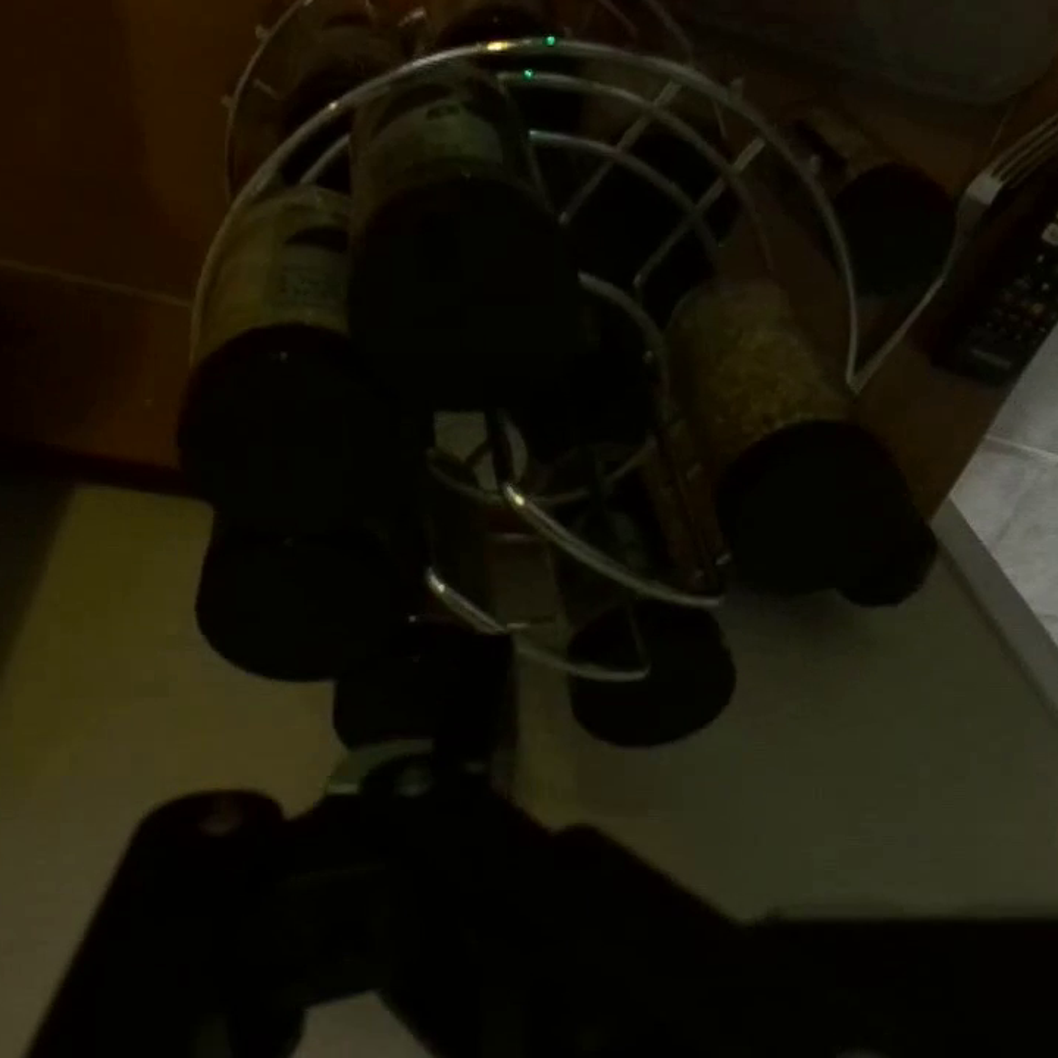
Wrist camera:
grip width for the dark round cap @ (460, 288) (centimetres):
4
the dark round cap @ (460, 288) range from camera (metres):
0.20
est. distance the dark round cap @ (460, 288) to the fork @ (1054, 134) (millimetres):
342
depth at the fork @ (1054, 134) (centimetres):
45
